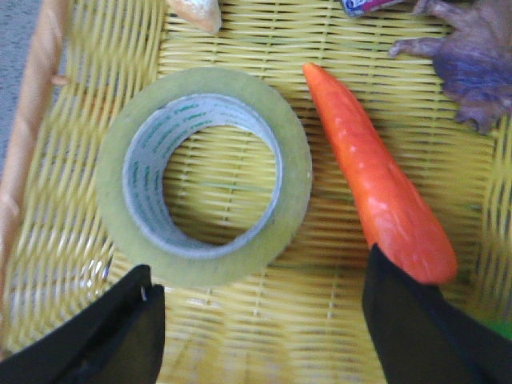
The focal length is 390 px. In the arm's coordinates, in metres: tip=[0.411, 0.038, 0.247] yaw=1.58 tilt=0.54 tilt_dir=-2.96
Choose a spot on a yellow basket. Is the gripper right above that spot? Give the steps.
Yellow basket: at (285, 324)
Where the gripper would land: (283, 269)
Gap right in the image: about 0.000 m
Gap up in the image: about -0.031 m
Image right, in the arm's axes = (cos(yaw), sin(yaw)) = (cos(1.58), sin(1.58)) = (-0.009, 1.000)
Image up, in the arm's axes = (-sin(yaw), cos(yaw)) = (-1.000, -0.009)
Move = gap right * image right + gap up * image up = 0.000 * (-0.009, 1.000) + (-0.031) * (-1.000, -0.009) = (0.031, 0.000) m
Target = tip + move = (0.411, 0.038) + (0.031, 0.000) = (0.442, 0.038) m
Length of the move = sqrt(0.031^2 + 0.000^2) = 0.031 m
Lined up (within 0.02 m)? 0.031 >= 0.02, so no
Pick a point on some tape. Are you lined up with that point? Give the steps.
Tape: at (190, 100)
Where the gripper would land: (283, 269)
Gap right in the image: about -0.043 m
Gap up in the image: about 0.088 m
Image right, in the arm's axes = (cos(yaw), sin(yaw)) = (cos(1.58), sin(1.58)) = (-0.009, 1.000)
Image up, in the arm's axes = (-sin(yaw), cos(yaw)) = (-1.000, -0.009)
Move = gap right * image right + gap up * image up = -0.043 * (-0.009, 1.000) + 0.088 * (-1.000, -0.009) = (-0.088, -0.044) m
Target = tip + move = (0.411, 0.038) + (-0.088, -0.044) = (0.323, -0.006) m
Length of the move = sqrt((-0.088)^2 + (-0.044)^2) = 0.098 m
Lined up (within 0.02 m)? 0.098 >= 0.02, so no
